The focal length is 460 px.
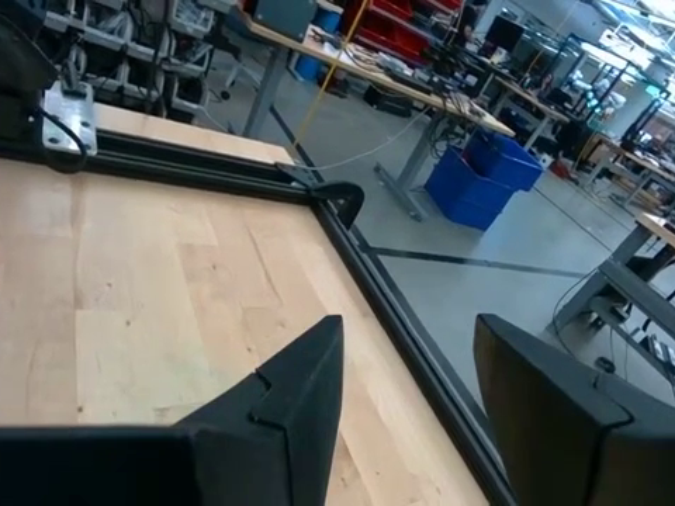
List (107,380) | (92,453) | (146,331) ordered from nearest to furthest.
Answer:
(92,453)
(107,380)
(146,331)

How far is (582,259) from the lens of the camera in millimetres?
3810

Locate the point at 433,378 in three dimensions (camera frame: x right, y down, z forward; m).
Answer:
(0.099, 0.129, 0.456)

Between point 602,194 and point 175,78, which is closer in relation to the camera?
point 175,78

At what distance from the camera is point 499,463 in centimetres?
39.7

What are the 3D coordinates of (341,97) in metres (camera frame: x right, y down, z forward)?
(0.044, -1.584, 4.608)

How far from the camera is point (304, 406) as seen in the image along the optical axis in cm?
6.6

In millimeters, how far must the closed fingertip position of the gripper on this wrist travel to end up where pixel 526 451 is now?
39

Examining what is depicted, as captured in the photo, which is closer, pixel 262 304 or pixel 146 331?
pixel 146 331

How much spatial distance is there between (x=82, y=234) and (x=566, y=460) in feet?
1.516

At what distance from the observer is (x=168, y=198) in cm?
53.7

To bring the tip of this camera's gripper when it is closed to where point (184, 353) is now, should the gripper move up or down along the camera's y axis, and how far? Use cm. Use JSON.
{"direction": "down", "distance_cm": 6.3}

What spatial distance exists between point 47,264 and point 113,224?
0.086m

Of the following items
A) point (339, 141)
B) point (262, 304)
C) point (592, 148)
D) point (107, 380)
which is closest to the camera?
point (107, 380)

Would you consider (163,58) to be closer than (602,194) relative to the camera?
Yes

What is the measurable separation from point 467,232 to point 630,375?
4.392 ft

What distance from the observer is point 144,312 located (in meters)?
0.389

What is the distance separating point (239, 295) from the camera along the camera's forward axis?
45.6cm

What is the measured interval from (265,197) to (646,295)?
7.615 ft

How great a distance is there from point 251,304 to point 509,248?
10.333 ft

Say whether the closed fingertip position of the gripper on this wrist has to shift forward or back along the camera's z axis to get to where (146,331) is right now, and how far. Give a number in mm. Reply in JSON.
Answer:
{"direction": "forward", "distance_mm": 268}

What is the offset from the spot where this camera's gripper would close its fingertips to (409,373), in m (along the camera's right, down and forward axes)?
(0.060, 0.107, 0.360)

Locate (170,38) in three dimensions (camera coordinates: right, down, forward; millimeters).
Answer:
(-691, -894, 1912)

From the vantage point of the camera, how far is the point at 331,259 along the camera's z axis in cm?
58.1

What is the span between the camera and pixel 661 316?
84.61 inches

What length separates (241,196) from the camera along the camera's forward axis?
0.610 metres

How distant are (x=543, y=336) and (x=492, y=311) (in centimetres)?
33.4
